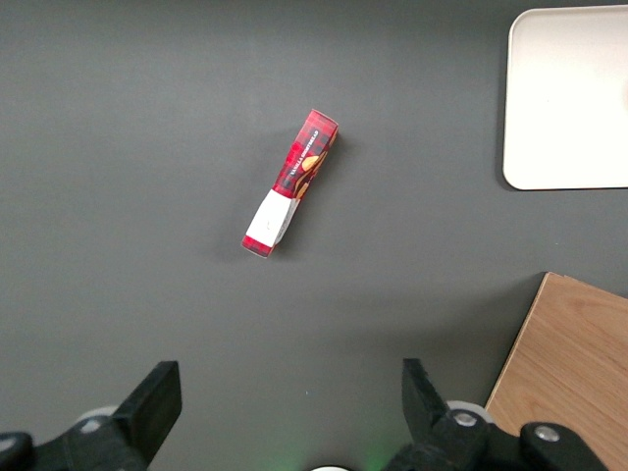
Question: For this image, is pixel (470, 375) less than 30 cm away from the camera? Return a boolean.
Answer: False

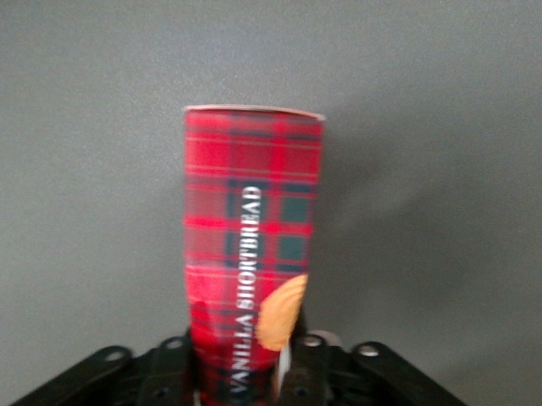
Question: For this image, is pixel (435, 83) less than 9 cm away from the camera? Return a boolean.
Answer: False

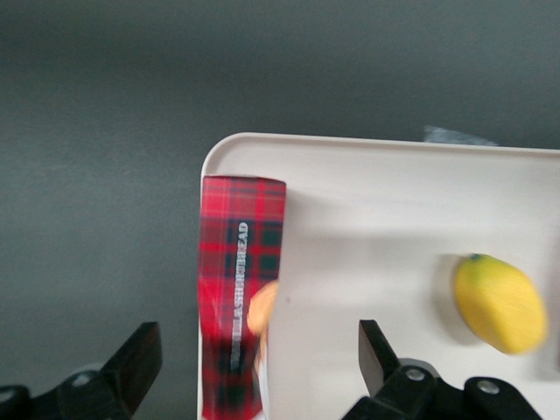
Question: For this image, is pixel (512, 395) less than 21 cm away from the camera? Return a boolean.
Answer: True

